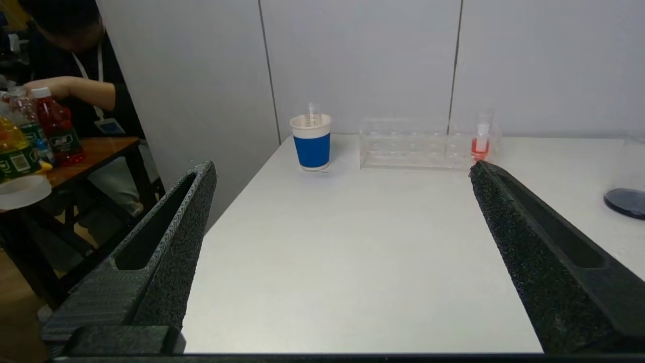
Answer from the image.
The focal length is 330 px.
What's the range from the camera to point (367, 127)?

30.0 inches.

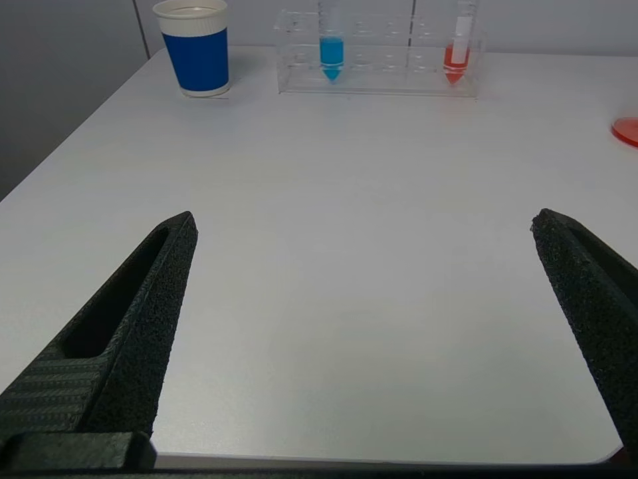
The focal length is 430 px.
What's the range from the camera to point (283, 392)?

9.1 inches.

